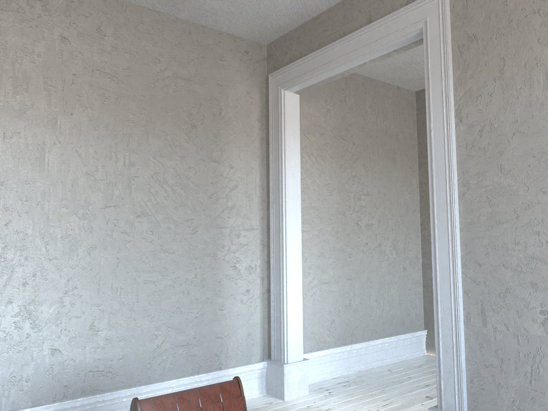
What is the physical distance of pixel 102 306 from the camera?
11.5 feet

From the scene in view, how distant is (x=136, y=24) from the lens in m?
3.83

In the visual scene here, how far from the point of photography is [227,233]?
4.21m

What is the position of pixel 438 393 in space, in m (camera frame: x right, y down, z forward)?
(0.89, 1.17, 2.95)

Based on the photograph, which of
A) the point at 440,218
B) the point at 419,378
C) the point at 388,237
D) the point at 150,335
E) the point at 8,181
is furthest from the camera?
the point at 388,237

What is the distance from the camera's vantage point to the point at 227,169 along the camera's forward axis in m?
4.26

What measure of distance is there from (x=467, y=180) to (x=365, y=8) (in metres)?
1.62

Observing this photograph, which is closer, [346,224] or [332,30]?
[332,30]

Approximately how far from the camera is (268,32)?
4.38m

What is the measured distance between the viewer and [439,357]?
2.95m

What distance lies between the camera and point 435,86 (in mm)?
3064

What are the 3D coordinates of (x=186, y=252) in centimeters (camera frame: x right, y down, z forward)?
(-90, 39, 395)

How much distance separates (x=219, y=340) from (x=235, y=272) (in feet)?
1.94

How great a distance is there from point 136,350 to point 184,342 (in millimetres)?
404

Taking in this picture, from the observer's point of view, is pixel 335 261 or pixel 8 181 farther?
pixel 335 261

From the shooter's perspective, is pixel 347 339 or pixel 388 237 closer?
pixel 347 339

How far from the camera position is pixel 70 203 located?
3.41 m

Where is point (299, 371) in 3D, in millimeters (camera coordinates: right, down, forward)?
(44, 1477, 4213)

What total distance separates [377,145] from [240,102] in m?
1.89

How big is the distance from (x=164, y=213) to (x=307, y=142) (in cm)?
173

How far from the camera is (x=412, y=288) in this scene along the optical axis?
5772mm

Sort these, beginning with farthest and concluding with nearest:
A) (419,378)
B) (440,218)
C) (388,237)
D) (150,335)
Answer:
(388,237) → (419,378) → (150,335) → (440,218)

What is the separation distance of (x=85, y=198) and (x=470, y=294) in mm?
2731
